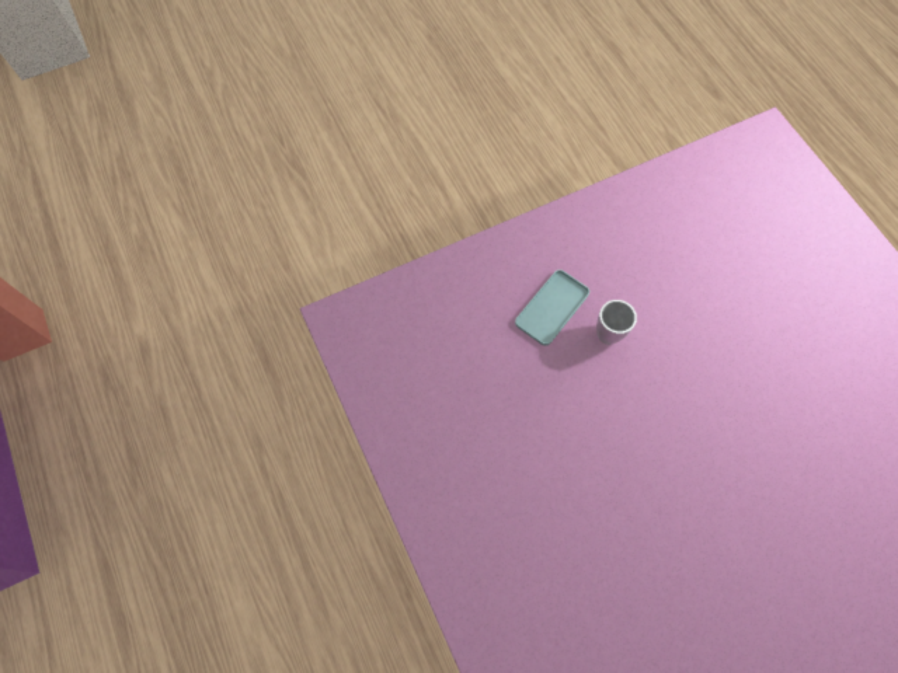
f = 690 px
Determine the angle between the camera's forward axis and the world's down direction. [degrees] 23 degrees
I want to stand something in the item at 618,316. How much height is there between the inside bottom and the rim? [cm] 7 centimetres
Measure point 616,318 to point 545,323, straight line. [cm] 12 centimetres
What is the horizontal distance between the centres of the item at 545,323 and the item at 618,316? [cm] 10 centimetres
